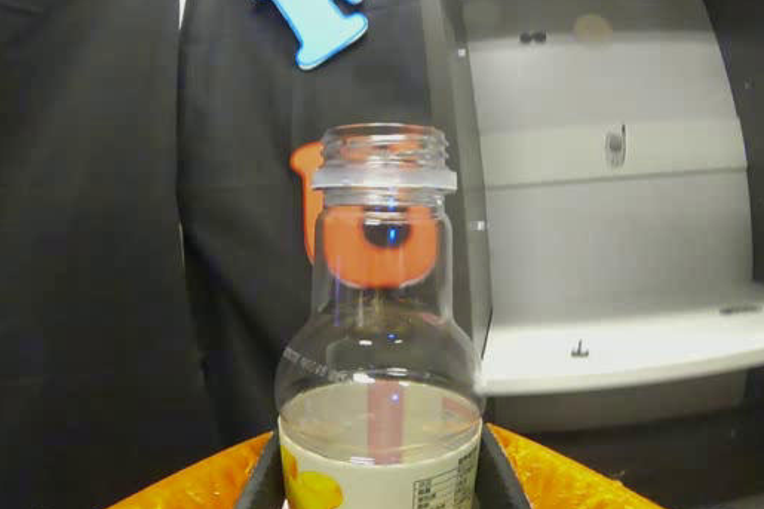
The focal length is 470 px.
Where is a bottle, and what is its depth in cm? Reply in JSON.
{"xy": [376, 380], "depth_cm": 10.5}
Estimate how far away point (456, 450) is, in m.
0.104
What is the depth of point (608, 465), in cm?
40.2
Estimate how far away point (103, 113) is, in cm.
70.0
